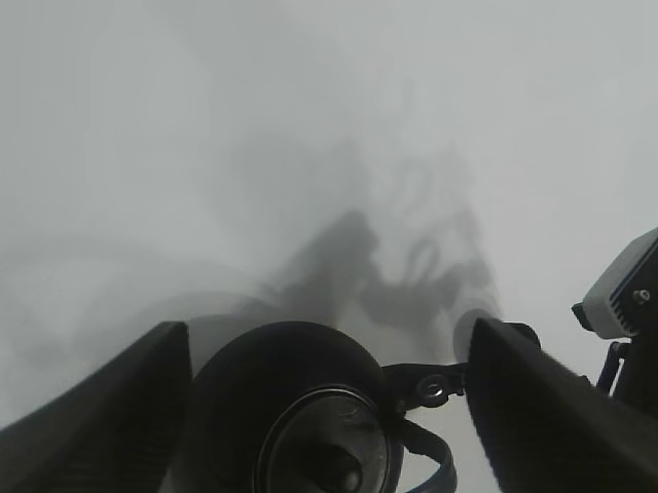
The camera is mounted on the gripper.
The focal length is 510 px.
Is the kettle seen at (299, 412) less than 0.11 meters away from where the picture was taken? (Y/N)
Answer: N.
which one closer to camera, point (374, 383) or point (303, 155)? Reply in plain English.
Answer: Point (374, 383), it seems.
I want to know how far point (597, 32) is from the camera. (Unit: metres) Reply in plain English.
Answer: Depth: 0.567 meters.
Is it point (119, 392) or point (65, 224) that's closer to the camera? Reply in plain English.
Answer: Point (119, 392) sits closer.
Point (225, 285) — depth in metres? Reply in plain English.
Answer: 0.339 meters from the camera.
How far into the scene is point (224, 218), counting from the camera in metres? Reply in plain English.
Answer: Point (224, 218) sits about 0.344 meters away.
